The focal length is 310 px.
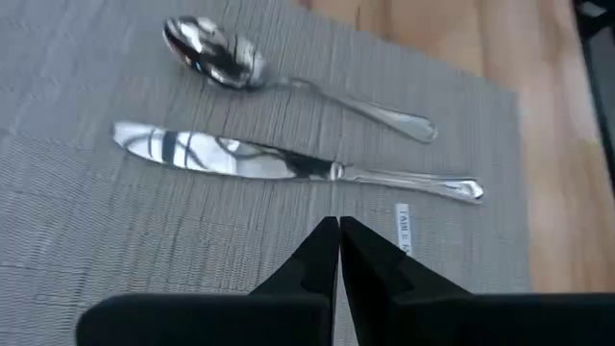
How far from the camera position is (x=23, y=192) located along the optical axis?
141 millimetres

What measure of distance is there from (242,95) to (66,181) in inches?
3.98

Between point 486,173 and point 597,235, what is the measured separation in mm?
132

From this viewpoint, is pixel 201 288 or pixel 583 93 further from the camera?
pixel 583 93

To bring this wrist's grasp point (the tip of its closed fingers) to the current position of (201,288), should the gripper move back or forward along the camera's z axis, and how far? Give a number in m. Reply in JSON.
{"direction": "forward", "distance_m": 0.044}

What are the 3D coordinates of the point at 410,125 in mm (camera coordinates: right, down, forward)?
(74, -38, 229)

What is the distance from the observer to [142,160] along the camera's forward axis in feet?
0.53

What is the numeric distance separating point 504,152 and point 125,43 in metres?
0.28

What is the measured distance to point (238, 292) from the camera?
15.9 centimetres

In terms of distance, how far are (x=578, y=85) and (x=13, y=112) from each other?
442mm

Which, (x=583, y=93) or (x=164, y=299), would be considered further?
(x=583, y=93)

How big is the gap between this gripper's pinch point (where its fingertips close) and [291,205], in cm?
7.5

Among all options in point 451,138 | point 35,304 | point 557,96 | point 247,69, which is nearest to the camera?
point 35,304

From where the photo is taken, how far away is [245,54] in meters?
0.18

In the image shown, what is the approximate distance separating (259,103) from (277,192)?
2.26 inches

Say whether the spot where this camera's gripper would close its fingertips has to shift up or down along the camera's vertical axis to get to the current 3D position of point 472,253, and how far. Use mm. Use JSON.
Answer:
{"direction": "down", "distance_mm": 35}

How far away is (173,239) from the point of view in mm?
156

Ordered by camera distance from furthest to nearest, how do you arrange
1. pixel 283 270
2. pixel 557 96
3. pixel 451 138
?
pixel 557 96
pixel 451 138
pixel 283 270

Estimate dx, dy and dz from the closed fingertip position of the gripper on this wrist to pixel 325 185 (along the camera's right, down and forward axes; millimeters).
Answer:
(-1, -14, 83)

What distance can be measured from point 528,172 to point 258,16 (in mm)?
249

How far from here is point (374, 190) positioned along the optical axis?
0.20 m

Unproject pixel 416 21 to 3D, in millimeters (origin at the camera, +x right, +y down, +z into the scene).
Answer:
(89, -129, 258)

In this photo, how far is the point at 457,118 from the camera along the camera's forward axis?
248mm

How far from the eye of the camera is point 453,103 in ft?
0.82

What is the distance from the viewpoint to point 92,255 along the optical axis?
14.3 centimetres

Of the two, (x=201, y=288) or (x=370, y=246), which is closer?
(x=370, y=246)

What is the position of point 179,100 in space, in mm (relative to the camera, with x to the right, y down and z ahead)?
(-75, -44, 177)
